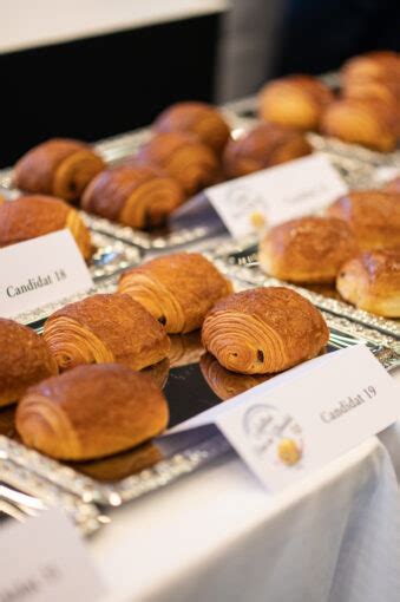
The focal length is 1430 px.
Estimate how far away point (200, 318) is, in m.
1.179
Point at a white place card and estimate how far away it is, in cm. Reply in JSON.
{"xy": [276, 194], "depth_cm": 142.0}
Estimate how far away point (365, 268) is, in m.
1.240
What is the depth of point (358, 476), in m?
1.028
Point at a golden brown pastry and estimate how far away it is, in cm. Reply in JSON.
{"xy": [91, 412], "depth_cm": 98.4}
